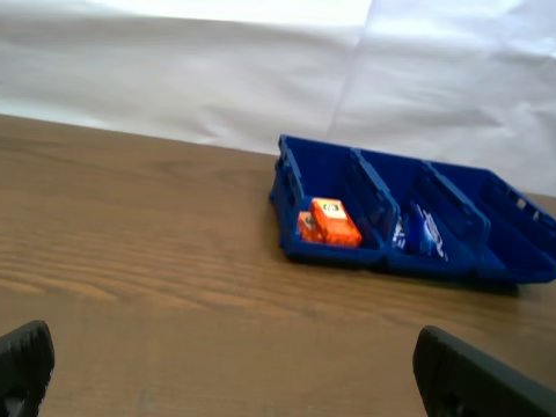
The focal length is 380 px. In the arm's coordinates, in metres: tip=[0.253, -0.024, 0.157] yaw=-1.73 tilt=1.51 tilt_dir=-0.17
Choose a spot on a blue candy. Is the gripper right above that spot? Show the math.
Blue candy: at (423, 232)
Where the gripper would land: below the picture
Offset right in the picture ≈ 0.222 m
Offset up in the picture ≈ 0.286 m
Picture right, in the arm's axes = (cos(yaw), sin(yaw)) = (cos(-1.73), sin(-1.73)) = (-0.159, -0.987)
Picture up, in the arm's axes = (-sin(yaw), cos(yaw)) = (0.987, -0.159)
Move = offset right × picture right + offset up × picture up = 0.222 × (-0.159, -0.987) + 0.286 × (0.987, -0.159) = (0.247, -0.265) m
Goal = tip + move = (0.253, -0.024) + (0.247, -0.265) = (0.500, -0.289) m
Length of the move = √(0.247² + (-0.265)²) = 0.362 m
Lined up (within 0.02 m)? 0.362 ≥ 0.02, so no
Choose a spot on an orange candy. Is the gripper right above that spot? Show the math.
Orange candy: at (329, 222)
Where the gripper would land: below the picture
Offset right in the picture ≈ 0.113 m
Offset up in the picture ≈ 0.267 m
Picture right, in the arm's axes = (cos(yaw), sin(yaw)) = (cos(-1.73), sin(-1.73)) = (-0.159, -0.987)
Picture up, in the arm's axes = (-sin(yaw), cos(yaw)) = (0.987, -0.159)
Move = offset right × picture right + offset up × picture up = 0.113 × (-0.159, -0.987) + 0.267 × (0.987, -0.159) = (0.246, -0.154) m
Goal = tip + move = (0.253, -0.024) + (0.246, -0.154) = (0.499, -0.178) m
Length of the move = √(0.246² + (-0.154)²) = 0.290 m
Lined up (within 0.02 m)? 0.290 ≥ 0.02, so no
